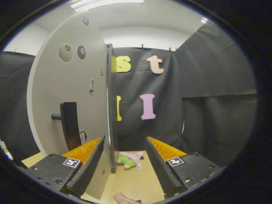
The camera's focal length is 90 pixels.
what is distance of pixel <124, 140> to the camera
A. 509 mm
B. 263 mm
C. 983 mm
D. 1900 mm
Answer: C
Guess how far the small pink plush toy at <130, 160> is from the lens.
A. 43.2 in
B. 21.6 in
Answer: B
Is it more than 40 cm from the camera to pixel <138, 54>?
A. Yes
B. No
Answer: A
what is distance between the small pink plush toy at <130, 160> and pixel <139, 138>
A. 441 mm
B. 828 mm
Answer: A
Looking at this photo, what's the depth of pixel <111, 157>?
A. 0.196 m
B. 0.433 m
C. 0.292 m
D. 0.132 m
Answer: B
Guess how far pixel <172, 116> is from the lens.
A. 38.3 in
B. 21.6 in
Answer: A
